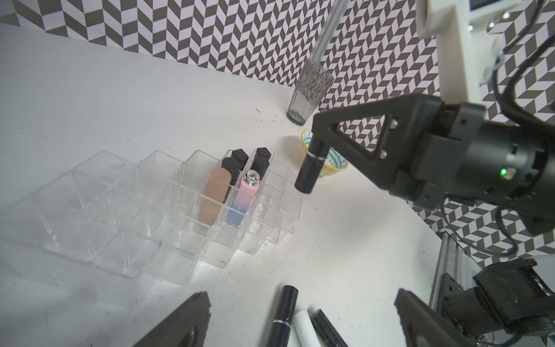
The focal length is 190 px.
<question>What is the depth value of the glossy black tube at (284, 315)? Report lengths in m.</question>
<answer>It's 0.209 meters away.</answer>
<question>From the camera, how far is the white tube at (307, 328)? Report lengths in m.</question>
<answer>Somewhere near 0.214 meters.</answer>
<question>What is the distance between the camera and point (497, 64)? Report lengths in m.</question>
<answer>About 0.131 meters.</answer>
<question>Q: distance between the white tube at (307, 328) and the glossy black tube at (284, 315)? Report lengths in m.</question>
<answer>My estimate is 0.030 meters.</answer>
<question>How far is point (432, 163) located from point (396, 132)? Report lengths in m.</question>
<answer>Looks like 0.032 meters.</answer>
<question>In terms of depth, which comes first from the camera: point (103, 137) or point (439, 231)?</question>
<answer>Point (103, 137), I think.</answer>
